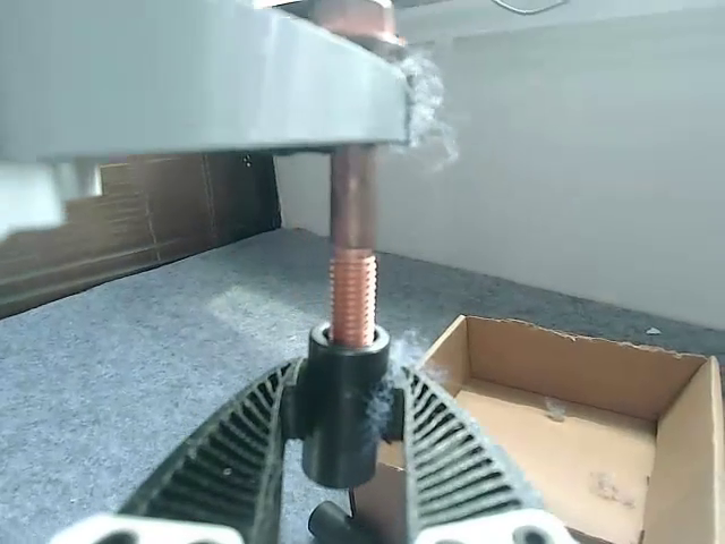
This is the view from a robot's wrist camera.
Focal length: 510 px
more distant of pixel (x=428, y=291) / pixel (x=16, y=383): pixel (x=428, y=291)
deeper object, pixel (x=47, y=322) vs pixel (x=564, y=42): pixel (x=47, y=322)
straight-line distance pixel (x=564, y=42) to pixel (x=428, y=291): 25.7 cm
